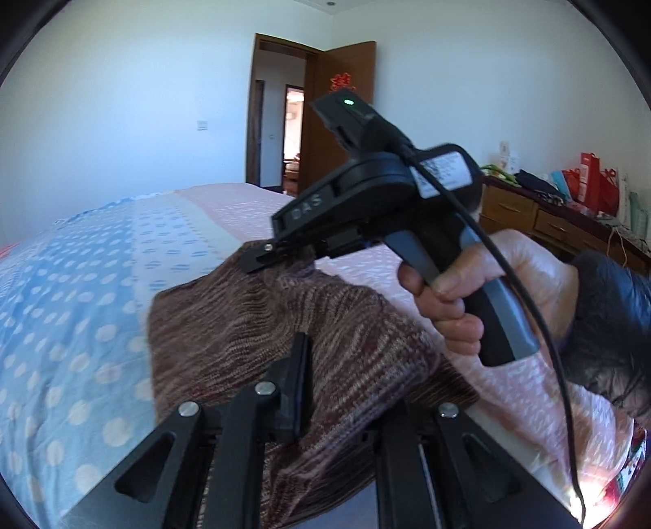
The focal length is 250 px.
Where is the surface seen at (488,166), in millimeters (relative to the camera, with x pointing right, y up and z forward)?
(922, 606, 1022)

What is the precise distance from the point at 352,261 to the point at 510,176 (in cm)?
117.3

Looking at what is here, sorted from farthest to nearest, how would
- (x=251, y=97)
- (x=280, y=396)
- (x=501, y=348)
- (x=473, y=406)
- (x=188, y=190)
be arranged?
(x=251, y=97) > (x=188, y=190) > (x=473, y=406) > (x=501, y=348) > (x=280, y=396)

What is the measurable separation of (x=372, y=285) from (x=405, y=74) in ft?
7.389

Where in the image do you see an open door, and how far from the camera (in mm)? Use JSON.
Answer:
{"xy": [327, 150], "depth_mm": 2385}

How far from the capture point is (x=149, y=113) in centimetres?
133.1

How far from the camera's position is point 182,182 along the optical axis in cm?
180.2

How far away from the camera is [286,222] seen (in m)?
0.144

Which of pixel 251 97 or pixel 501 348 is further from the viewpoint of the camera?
pixel 251 97

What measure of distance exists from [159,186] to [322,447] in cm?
223.6

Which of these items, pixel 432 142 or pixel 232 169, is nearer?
pixel 432 142

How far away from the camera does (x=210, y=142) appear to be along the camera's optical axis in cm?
181.5

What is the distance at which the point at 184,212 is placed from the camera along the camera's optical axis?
2.212ft

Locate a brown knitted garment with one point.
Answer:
(285,326)

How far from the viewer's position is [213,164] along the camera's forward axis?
1.927 metres

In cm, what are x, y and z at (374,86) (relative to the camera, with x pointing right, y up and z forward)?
(50.8, 174.7, 173.8)

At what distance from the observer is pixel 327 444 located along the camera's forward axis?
0.068m

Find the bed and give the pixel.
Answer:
[102, 265]

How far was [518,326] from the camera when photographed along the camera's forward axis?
0.371 feet

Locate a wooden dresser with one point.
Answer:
(549, 220)

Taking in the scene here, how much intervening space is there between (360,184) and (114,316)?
0.328 m
